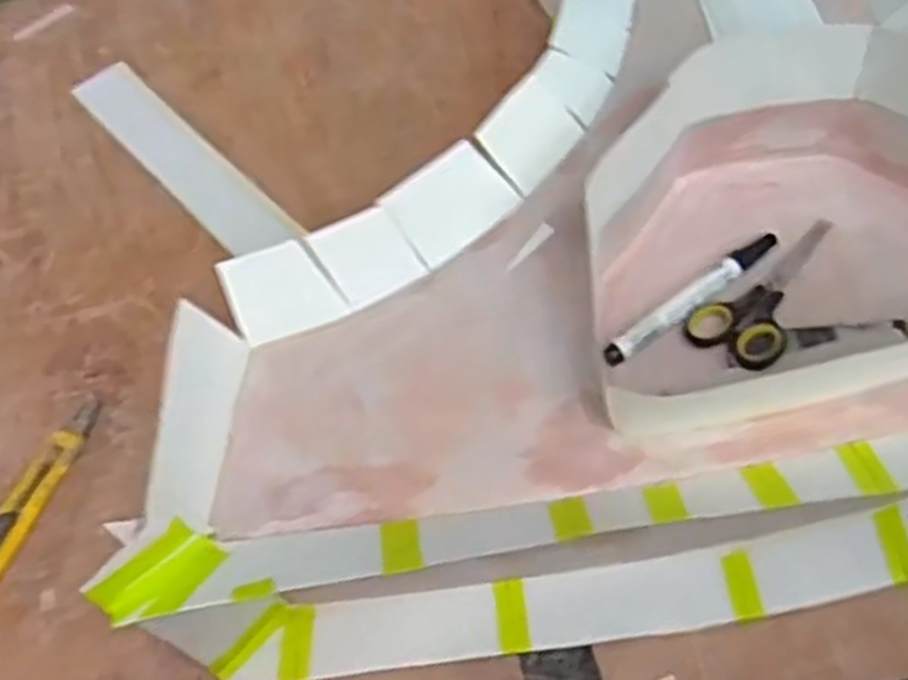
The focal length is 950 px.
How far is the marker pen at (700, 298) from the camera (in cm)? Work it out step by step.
Edges: (605, 363), (776, 235)
Physical size parallel to the image plane ≈ 13.9 cm
Apparent size = sqrt((776 - 605)^2 + (363 - 235)^2) = 214 px
Distance = focal length * physical size / apparent size = 950 * 13.9 / 214 = 61.7 cm
